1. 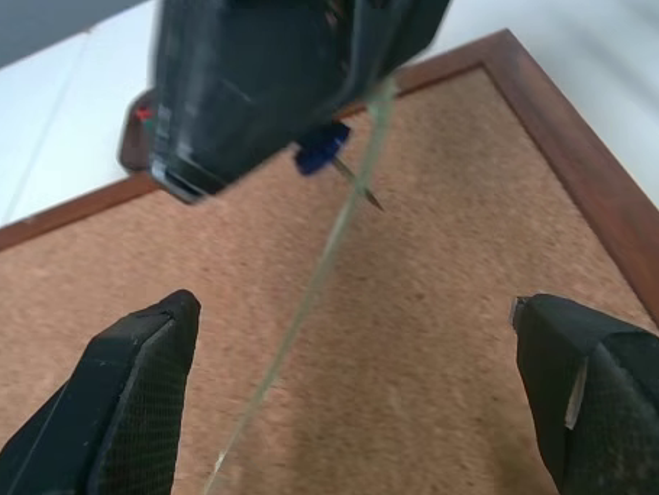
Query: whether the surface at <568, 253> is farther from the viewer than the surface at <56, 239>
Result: No.
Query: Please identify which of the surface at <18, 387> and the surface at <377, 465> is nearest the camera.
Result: The surface at <377, 465>.
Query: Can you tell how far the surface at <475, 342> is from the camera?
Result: 160 millimetres.
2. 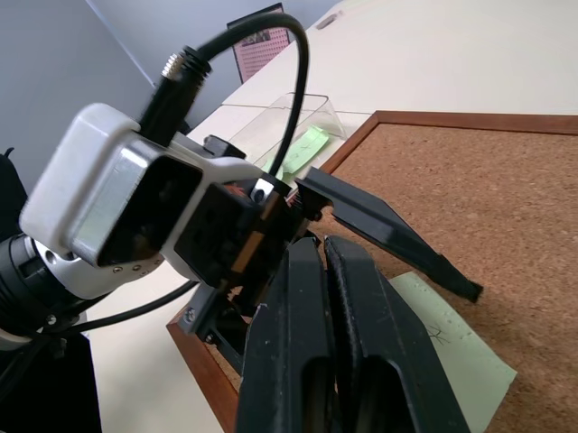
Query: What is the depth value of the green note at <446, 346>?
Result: 165 millimetres.
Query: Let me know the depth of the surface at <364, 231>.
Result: 144 millimetres.
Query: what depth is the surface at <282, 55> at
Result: 741 millimetres.
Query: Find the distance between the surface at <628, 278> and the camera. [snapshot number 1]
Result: 157 millimetres.
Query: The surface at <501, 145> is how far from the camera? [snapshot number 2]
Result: 247 millimetres.
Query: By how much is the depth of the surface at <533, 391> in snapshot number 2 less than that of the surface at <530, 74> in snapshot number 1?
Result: 82 millimetres.
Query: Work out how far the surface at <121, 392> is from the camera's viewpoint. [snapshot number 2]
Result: 288 millimetres.
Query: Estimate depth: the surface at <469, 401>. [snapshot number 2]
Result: 149 millimetres.
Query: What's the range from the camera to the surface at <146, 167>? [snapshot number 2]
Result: 101 millimetres.
